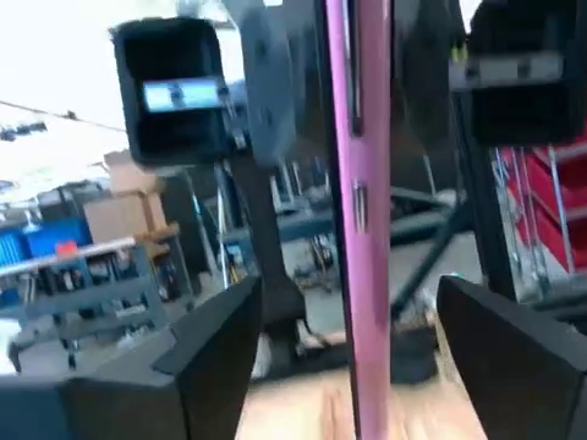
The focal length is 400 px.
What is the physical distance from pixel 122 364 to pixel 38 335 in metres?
4.09

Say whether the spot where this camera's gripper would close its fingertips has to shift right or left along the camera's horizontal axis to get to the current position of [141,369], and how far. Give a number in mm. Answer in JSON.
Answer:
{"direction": "left", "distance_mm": 39}

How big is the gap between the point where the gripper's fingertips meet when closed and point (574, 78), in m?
0.12

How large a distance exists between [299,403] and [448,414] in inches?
8.74

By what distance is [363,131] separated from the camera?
93mm

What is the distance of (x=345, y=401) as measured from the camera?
22.88 inches

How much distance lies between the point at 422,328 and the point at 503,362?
52.9 cm

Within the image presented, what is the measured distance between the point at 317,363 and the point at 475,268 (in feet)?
0.99

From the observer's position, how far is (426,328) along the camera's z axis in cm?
56.4

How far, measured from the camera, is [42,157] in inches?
135.90

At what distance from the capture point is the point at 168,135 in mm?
175

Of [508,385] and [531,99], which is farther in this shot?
[531,99]

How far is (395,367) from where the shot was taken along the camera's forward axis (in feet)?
1.88

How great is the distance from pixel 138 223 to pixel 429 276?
2581 millimetres

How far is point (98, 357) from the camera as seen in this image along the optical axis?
3.52 metres

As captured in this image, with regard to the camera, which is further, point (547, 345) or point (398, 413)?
point (398, 413)

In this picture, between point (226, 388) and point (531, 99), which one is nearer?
point (226, 388)

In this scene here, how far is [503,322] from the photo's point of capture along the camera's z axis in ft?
0.24

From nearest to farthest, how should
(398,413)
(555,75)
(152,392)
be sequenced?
(152,392), (555,75), (398,413)

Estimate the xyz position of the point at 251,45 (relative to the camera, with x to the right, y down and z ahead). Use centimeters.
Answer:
(-1.5, -6.3, 14.5)

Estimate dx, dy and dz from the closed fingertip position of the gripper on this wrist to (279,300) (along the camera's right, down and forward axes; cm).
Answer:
(-3.8, 10.7, 52.4)

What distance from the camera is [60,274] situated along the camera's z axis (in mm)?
3403

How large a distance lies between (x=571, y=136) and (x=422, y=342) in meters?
0.47

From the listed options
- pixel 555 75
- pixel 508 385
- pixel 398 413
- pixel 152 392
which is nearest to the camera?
pixel 152 392

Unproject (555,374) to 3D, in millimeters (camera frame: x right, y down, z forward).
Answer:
(42, 25, 60)

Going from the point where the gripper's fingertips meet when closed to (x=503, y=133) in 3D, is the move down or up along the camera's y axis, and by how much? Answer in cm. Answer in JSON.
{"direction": "up", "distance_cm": 5.7}

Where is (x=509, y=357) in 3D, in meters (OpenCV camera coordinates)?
(0.041, 0.026, 0.072)
